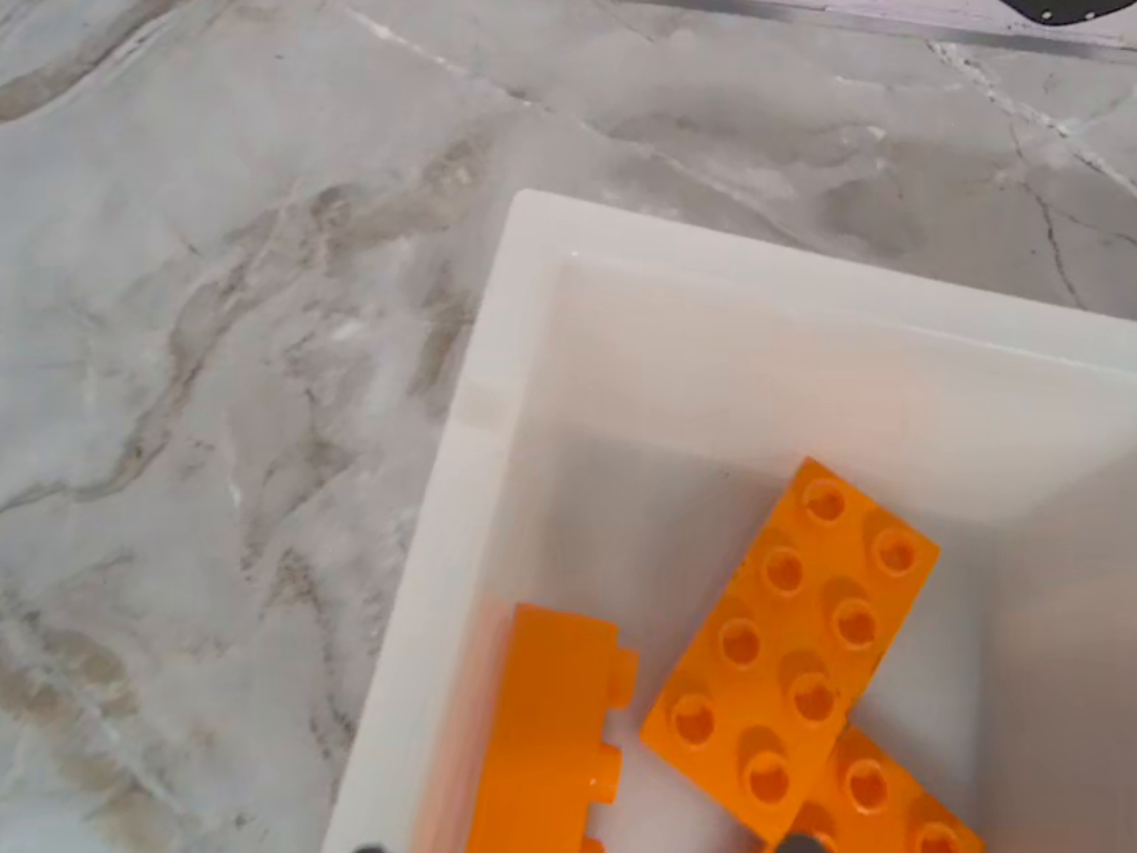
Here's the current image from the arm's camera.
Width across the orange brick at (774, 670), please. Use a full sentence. The true width of the orange brick at (774, 670) is 3.1 centimetres.
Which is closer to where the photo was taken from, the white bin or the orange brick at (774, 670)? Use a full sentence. From the camera's viewpoint, the closer of the white bin and the orange brick at (774, 670) is the white bin.
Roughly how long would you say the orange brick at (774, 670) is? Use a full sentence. Along its longest axis, the orange brick at (774, 670) measures 6.2 centimetres.
